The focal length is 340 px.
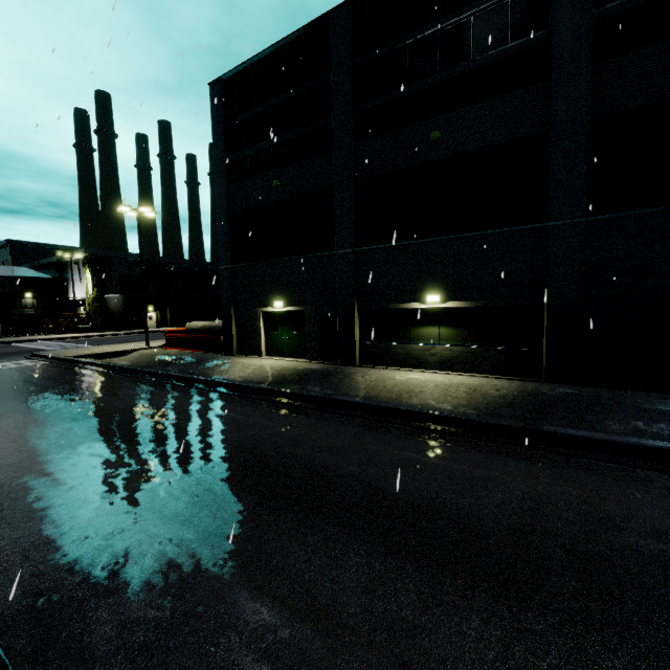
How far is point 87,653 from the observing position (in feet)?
9.04

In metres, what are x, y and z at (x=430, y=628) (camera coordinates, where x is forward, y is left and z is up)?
(2.89, -0.83, -2.54)

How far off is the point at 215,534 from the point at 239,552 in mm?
503

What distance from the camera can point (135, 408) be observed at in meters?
9.71

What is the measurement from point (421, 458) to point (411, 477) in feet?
2.54

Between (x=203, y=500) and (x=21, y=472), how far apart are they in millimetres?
3789

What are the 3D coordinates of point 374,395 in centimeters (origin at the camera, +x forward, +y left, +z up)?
(1126, -132, -202)

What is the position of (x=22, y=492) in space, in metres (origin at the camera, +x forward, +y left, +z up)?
(5.29, 4.93, -2.49)

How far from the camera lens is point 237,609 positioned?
3.12 meters

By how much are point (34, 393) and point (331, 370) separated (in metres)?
10.9

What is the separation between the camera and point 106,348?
24172 mm

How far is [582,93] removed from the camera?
32.5ft

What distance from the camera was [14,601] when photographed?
10.8ft

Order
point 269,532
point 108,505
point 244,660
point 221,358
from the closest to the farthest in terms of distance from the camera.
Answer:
point 244,660 < point 269,532 < point 108,505 < point 221,358

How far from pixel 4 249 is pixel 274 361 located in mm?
74869

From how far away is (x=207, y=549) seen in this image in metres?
3.93

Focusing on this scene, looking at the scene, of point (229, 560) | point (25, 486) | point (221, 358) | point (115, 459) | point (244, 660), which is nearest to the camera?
point (244, 660)

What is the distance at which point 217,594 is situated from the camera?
10.8 ft

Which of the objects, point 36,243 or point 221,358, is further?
point 36,243

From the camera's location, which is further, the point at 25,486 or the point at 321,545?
the point at 25,486

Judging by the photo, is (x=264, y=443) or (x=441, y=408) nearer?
(x=264, y=443)

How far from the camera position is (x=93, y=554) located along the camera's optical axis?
3.89 meters

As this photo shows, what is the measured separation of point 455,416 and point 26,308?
57826 millimetres
